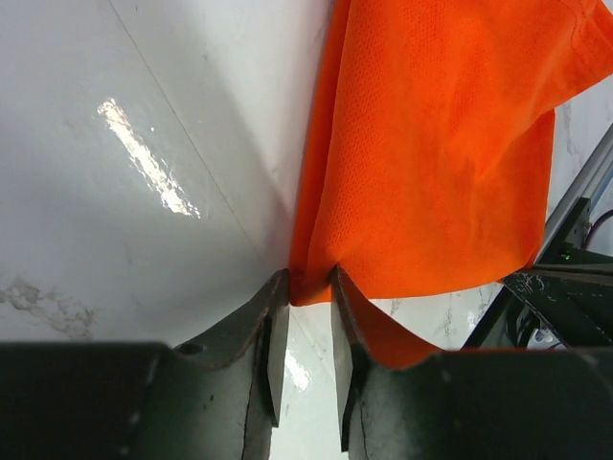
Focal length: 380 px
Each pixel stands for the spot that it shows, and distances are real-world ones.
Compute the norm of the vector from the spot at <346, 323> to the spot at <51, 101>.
About 93 mm
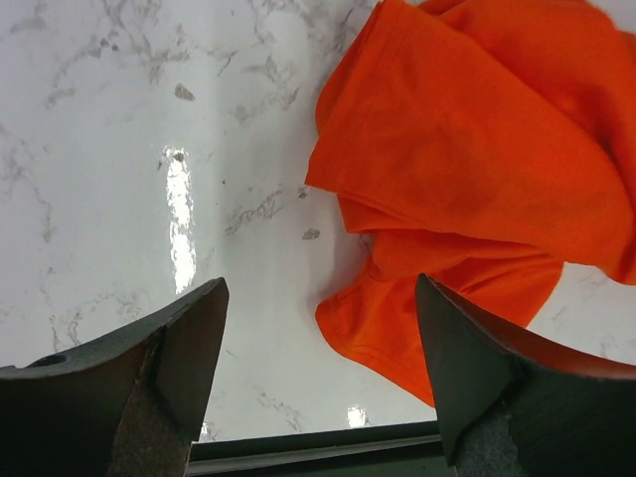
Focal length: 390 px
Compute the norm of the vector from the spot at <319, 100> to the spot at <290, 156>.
About 34 mm
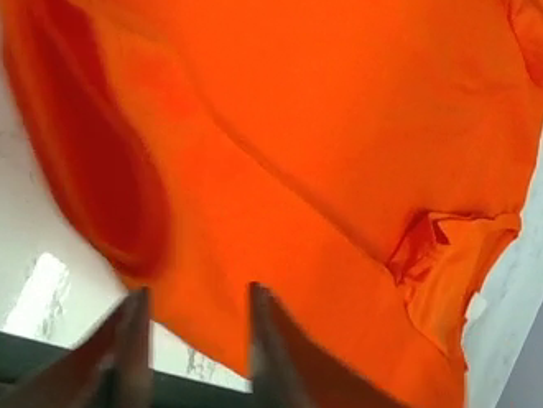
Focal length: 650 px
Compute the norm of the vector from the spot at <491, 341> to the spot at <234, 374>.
About 440 mm
